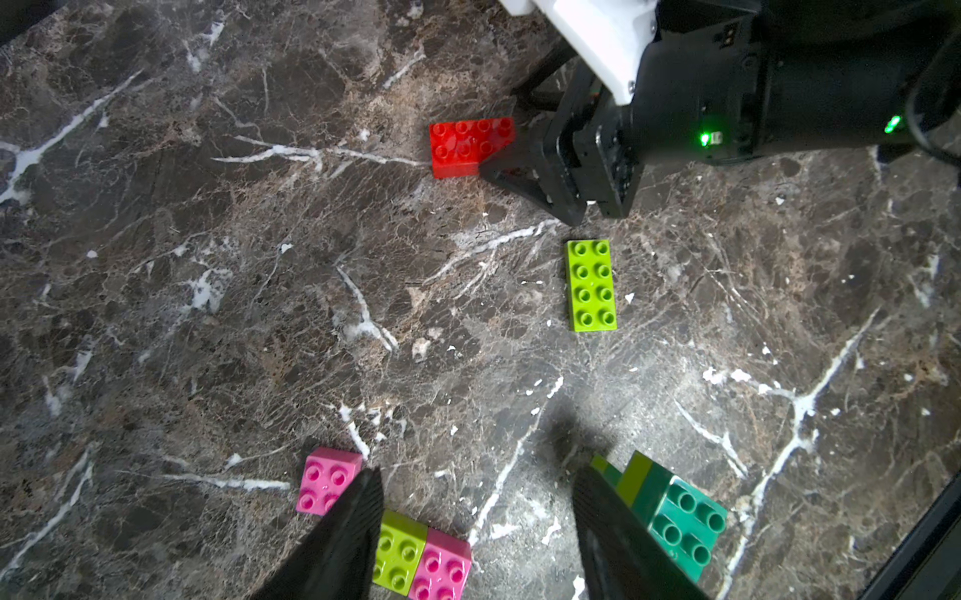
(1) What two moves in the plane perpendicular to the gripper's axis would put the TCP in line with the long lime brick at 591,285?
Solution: Go 9 centimeters to the right and 2 centimeters down.
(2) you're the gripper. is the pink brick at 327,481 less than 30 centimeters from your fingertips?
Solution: yes
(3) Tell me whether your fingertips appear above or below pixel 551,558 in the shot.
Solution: The fingertips appear above pixel 551,558 in the shot.
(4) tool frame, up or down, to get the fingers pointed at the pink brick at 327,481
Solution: In gripper coordinates, pointing straight at the pink brick at 327,481 requires the gripper to move down.
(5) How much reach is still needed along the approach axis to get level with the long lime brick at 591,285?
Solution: Something like 16 centimeters.
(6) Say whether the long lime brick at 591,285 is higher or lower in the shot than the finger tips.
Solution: The long lime brick at 591,285 is higher in the shot.
